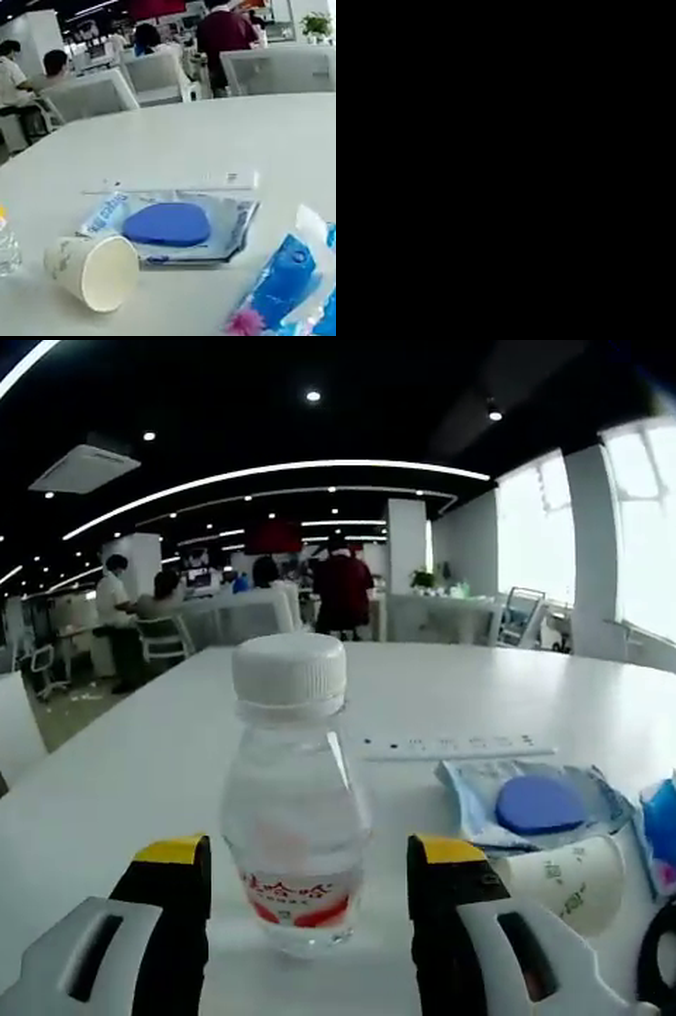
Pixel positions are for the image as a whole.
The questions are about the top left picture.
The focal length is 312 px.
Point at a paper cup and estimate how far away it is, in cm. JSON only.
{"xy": [94, 272], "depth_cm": 27.6}
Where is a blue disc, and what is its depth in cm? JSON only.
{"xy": [170, 225], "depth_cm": 37.1}
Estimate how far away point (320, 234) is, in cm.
22.1
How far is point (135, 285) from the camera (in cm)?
32.2
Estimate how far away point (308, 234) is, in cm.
22.2
